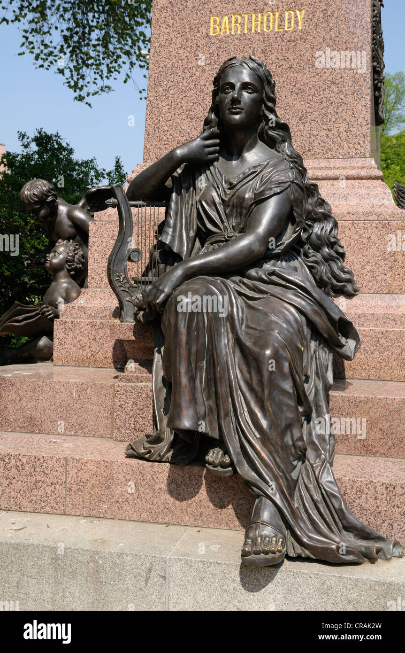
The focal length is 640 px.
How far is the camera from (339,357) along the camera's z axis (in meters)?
4.47

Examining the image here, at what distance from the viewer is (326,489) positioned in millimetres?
3342

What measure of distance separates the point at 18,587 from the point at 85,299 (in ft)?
8.59

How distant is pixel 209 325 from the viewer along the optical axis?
358 cm

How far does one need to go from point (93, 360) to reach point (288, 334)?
2088mm

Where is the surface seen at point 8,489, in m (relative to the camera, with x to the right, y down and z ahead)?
(-1.18, 0.99, 3.89)

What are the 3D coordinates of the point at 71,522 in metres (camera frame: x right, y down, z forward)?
(-0.75, 1.12, 3.66)

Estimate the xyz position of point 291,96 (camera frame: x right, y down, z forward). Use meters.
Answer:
(0.79, -2.05, 5.71)

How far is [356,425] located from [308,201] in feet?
5.31

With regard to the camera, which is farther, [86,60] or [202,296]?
[86,60]

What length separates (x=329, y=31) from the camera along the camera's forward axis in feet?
18.6

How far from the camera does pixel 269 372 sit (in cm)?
341

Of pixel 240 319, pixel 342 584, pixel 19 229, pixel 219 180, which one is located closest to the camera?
pixel 342 584

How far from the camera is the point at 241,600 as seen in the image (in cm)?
311

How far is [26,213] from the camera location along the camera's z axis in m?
12.0

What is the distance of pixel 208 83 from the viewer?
5910 millimetres

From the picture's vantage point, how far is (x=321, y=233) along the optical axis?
465 centimetres

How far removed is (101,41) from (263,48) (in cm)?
1176

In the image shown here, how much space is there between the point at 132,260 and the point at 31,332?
1.71m

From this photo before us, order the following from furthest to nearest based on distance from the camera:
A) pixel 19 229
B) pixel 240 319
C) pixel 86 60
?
1. pixel 86 60
2. pixel 19 229
3. pixel 240 319

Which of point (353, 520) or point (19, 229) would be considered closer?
point (353, 520)

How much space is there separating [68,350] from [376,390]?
8.00 feet
